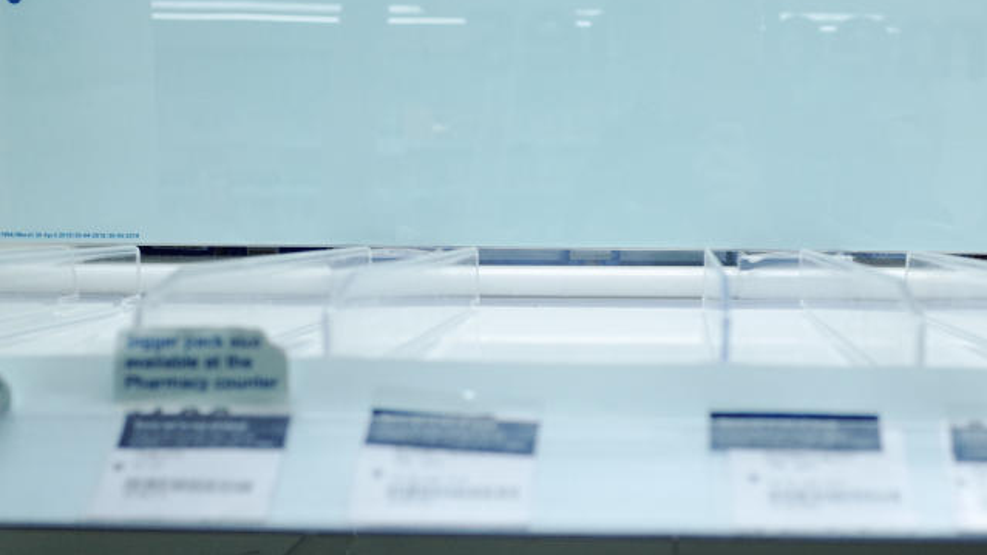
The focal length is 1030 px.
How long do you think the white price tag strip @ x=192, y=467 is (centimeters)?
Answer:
6.5
